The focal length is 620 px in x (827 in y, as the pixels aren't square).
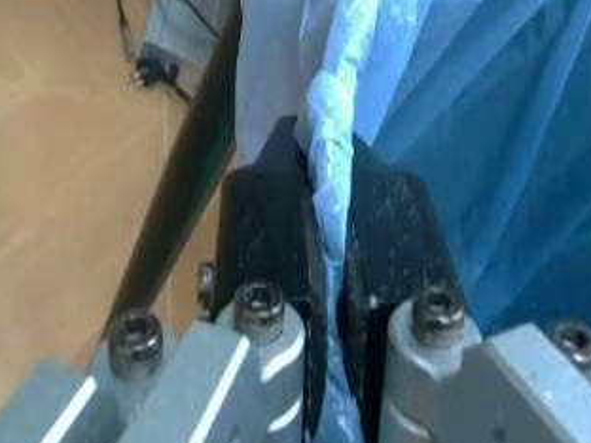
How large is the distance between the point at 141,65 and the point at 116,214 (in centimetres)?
20.9

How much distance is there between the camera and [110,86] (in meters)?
0.966

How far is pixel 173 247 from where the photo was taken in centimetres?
54.8

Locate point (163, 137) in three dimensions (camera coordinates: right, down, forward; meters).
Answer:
(-0.211, -0.102, 0.973)

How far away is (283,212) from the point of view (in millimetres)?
111

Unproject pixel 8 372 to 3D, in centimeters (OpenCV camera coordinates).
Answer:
(-34.9, 13.7, 74.0)

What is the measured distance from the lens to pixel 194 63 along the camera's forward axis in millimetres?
1008

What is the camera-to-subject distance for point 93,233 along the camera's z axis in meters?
0.860

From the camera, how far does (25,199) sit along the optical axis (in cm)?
83.5

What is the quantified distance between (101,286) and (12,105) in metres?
0.252

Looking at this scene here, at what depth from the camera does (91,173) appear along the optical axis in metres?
0.895

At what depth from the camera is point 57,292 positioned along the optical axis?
0.807m

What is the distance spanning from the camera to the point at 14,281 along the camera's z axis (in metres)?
0.787

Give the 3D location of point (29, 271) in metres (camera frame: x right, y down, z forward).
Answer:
(-0.352, 0.049, 0.800)
